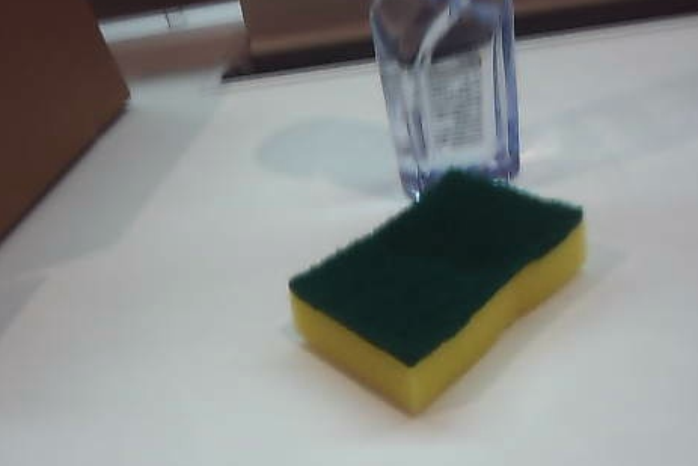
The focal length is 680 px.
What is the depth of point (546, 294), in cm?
27.6
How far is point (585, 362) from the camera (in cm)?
25.0
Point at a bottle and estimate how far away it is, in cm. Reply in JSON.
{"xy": [440, 15], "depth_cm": 28.5}
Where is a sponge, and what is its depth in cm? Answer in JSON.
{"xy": [404, 308], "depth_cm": 25.0}
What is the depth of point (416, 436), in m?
0.239
